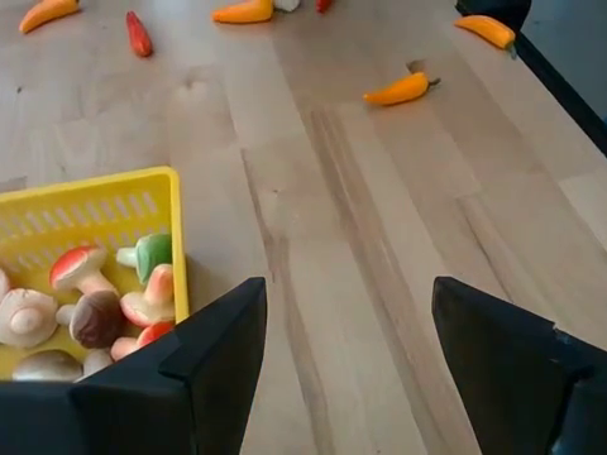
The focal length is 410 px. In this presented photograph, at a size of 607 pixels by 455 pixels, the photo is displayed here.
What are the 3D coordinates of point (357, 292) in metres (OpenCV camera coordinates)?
(0.029, 0.035, 0.220)

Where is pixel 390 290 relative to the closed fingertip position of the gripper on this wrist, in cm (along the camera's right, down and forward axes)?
(3.4, 1.4, 11.2)

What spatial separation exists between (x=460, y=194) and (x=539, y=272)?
0.209ft

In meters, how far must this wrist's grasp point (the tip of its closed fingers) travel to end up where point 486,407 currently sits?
0.040

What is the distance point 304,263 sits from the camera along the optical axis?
23.1 centimetres

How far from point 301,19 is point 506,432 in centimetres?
36.0

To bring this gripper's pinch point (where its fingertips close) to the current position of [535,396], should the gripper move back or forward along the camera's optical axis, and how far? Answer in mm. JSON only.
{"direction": "back", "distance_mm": 44}

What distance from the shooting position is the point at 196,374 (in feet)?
0.199

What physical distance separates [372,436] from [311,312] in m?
0.065

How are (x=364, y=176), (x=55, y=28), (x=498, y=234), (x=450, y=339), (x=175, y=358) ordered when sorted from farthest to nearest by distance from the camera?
(x=55, y=28), (x=364, y=176), (x=498, y=234), (x=450, y=339), (x=175, y=358)

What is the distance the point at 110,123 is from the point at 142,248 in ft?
0.454

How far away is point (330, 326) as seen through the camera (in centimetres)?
21.1

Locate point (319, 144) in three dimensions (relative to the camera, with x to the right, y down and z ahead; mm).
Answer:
(11, -56, 278)

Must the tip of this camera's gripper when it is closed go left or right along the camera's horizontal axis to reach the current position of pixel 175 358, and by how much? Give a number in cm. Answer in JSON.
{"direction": "left", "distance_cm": 3.3}

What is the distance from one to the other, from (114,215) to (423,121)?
0.207m

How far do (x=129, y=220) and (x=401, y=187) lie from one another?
0.159 meters

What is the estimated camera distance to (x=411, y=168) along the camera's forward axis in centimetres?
26.4

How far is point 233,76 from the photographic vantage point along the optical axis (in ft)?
1.046

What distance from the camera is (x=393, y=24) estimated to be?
1.146 feet

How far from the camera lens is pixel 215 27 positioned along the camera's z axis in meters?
0.354

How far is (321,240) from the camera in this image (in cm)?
23.8

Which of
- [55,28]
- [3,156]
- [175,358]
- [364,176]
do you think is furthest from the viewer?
[55,28]

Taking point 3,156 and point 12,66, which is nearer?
point 3,156

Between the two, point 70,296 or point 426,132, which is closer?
point 70,296

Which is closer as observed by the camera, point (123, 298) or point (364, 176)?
point (123, 298)

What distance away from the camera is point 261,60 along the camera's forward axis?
0.328 metres

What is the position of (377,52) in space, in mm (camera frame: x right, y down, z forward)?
(60, -141, 330)
